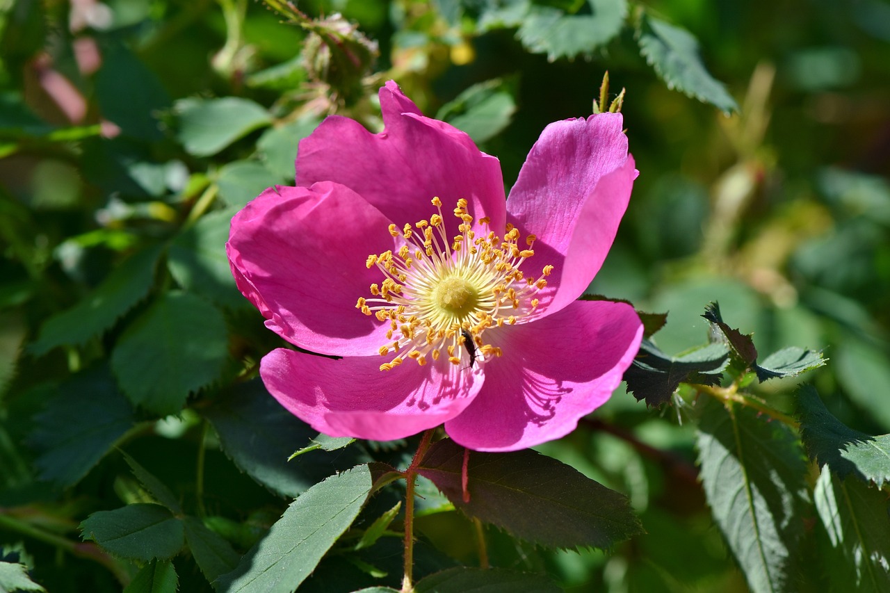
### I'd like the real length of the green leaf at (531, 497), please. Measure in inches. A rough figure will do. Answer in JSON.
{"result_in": 1}

